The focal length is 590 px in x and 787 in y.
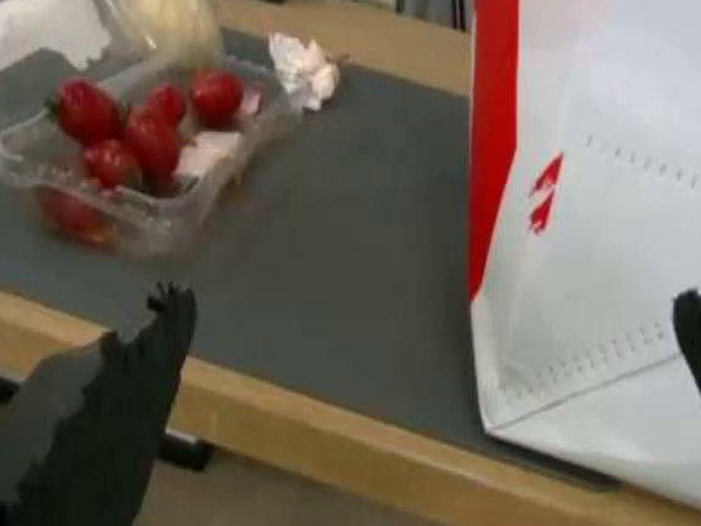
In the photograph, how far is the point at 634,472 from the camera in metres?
0.218

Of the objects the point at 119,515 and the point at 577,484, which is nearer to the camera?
the point at 119,515

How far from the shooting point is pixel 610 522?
0.733 feet

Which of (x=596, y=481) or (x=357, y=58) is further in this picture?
(x=357, y=58)

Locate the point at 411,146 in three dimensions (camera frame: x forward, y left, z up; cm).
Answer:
(46.6, -4.8, 6.8)

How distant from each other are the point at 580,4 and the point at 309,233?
0.186 m

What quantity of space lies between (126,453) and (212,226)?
0.243 m

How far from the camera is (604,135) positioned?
0.195 metres

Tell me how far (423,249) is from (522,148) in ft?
0.440

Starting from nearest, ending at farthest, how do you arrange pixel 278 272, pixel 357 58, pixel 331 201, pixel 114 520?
pixel 114 520
pixel 278 272
pixel 331 201
pixel 357 58

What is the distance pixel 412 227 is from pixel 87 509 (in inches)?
11.65

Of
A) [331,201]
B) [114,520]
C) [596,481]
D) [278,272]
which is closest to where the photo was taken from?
[114,520]

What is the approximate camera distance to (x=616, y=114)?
0.192 meters

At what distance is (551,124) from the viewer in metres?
0.206

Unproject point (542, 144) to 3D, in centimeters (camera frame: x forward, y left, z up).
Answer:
(20.9, -6.8, 3.1)

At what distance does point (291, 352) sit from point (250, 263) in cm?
5.9

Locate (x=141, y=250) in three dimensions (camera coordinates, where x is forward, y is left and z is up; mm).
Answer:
(299, 102, 4)

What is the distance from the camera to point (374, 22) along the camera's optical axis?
0.769 meters

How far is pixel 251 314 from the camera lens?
0.282m

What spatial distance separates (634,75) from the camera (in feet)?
0.616

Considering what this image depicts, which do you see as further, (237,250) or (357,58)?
(357,58)

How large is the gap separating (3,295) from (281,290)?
12.1cm

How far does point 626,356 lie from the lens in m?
0.209
